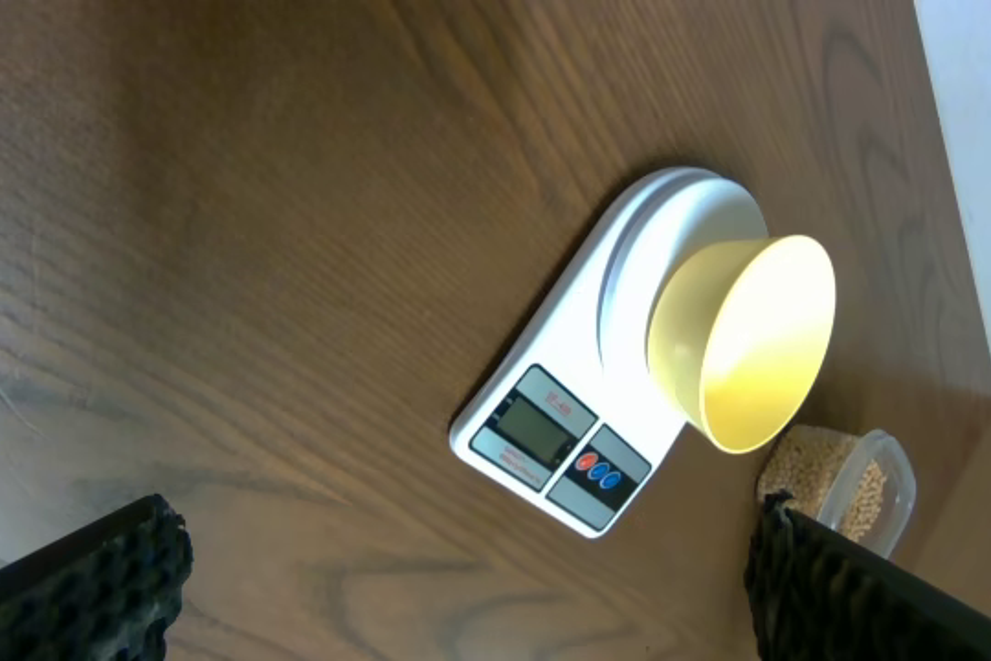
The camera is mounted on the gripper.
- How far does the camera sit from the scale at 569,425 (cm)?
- Approximately 33.3 centimeters.
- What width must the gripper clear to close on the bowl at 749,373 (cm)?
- Approximately 11.4 centimeters.
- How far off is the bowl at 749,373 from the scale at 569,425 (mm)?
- Approximately 122 millimeters.
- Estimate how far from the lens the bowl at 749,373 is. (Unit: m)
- Approximately 0.363 meters.
